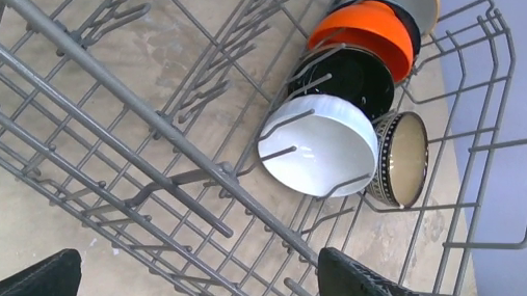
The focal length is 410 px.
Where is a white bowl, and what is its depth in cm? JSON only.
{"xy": [334, 139], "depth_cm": 39.4}
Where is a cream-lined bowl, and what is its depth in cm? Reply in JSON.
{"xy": [398, 181], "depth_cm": 45.2}
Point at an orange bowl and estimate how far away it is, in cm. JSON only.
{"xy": [368, 24], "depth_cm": 40.6}
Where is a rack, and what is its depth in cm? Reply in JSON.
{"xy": [186, 200], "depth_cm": 18.3}
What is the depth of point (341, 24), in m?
0.42
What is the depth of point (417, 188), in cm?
49.3
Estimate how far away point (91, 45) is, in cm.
37.5
